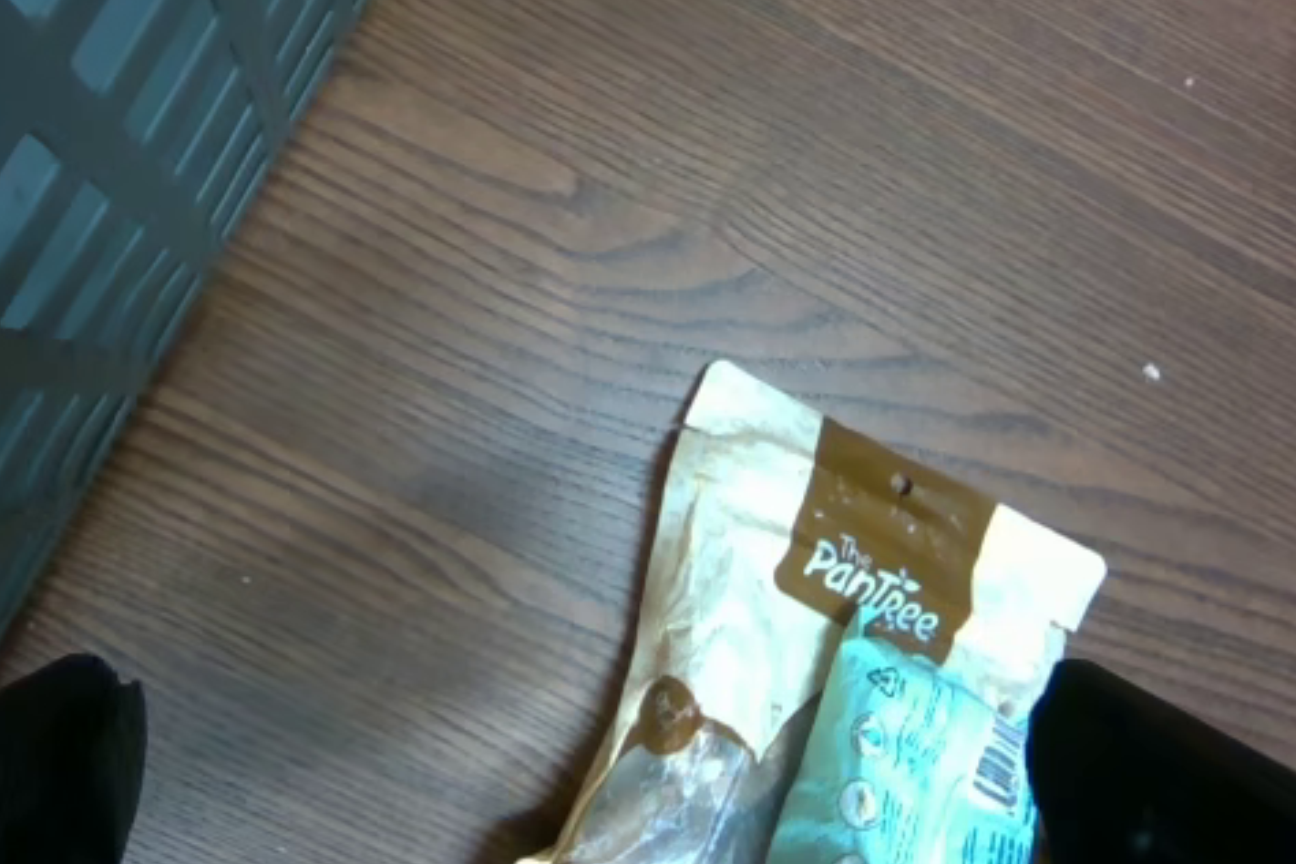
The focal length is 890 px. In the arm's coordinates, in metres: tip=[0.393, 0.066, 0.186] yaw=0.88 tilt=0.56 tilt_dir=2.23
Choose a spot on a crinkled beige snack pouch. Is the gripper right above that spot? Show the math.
Crinkled beige snack pouch: at (810, 529)
Spot straight below the gripper: (473, 552)
Error right in the picture ≈ 0.105 m
Error up in the picture ≈ 0.008 m
Picture right, in the arm's axes = (cos(yaw), sin(yaw)) = (cos(0.88), sin(0.88)) = (0.637, 0.771)
Picture up, in the arm's axes = (-sin(yaw), cos(yaw)) = (-0.771, 0.637)
Move = error right * picture right + error up * picture up = 0.105 * (0.637, 0.771) + 0.008 * (-0.771, 0.637) = (0.061, 0.086) m
Target = tip + move = (0.393, 0.066) + (0.061, 0.086) = (0.454, 0.152) m
Length of the move = sqrt(0.061^2 + 0.086^2) = 0.105 m
Lined up (within 0.02 m)? 0.105 >= 0.02, so no
